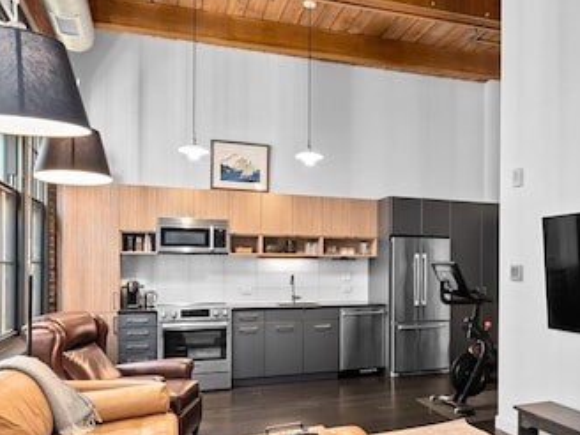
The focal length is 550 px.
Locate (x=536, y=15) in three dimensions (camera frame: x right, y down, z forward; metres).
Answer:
(1.81, -1.49, 3.88)

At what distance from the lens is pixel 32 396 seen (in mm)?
2837

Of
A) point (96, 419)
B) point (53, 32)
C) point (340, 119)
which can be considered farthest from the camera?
point (340, 119)

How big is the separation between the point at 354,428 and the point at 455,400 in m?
2.39

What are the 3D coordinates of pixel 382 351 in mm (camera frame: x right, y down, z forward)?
(1106, 1584, 6291)

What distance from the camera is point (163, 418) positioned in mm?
3306

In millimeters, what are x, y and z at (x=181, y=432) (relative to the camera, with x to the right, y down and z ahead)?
(-722, 1480, 3843)

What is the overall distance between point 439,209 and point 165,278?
3.26m

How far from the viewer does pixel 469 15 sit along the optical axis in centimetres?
518

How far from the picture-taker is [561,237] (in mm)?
3380

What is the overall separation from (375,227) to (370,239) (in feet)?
0.55

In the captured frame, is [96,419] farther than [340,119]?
No

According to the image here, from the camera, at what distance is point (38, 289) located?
5519 mm

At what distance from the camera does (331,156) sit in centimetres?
684

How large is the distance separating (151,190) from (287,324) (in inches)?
79.5

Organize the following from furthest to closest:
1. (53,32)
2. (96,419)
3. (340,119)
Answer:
1. (340,119)
2. (53,32)
3. (96,419)

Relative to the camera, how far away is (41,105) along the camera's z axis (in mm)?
1865

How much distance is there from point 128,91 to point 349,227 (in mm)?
2818

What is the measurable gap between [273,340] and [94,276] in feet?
6.23

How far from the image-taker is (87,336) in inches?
171

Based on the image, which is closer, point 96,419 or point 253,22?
point 96,419

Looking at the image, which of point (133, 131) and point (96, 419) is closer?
point (96, 419)

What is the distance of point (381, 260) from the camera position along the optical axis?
652cm
